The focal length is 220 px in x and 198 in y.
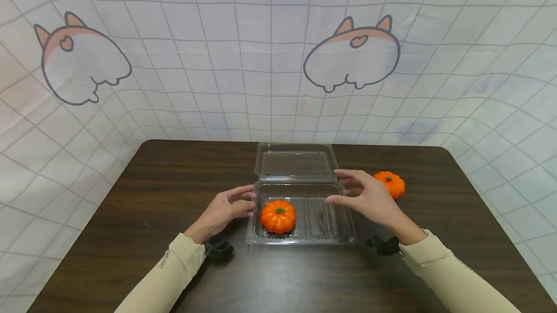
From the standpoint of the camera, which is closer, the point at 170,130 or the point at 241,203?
the point at 241,203

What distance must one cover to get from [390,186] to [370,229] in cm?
13.6

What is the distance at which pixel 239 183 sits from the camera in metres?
0.642

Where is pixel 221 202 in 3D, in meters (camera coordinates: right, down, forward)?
(-0.124, 0.109, 0.462)

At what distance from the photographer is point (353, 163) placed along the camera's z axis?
2.307 feet

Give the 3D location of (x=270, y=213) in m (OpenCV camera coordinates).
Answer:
(-0.019, 0.141, 0.486)

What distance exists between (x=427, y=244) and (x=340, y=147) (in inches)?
18.07

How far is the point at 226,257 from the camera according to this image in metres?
0.466

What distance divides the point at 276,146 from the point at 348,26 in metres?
0.385

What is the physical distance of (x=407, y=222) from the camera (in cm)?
36.6

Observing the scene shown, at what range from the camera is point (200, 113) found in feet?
2.078

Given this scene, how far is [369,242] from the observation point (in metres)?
0.422

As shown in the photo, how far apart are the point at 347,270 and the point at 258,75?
52.4 centimetres

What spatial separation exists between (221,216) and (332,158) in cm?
35.4

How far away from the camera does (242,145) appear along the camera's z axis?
74.6cm

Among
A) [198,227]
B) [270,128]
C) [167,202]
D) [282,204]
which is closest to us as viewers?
[198,227]

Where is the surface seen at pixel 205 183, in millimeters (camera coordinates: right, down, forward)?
(-215, 86, 633)

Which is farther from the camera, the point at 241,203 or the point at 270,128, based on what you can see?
the point at 270,128

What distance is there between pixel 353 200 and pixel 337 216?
143mm

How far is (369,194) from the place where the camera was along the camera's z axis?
1.301 feet

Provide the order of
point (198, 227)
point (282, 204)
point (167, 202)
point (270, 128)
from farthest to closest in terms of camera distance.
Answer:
point (270, 128) → point (167, 202) → point (282, 204) → point (198, 227)

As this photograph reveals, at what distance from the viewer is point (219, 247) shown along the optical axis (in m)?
0.444
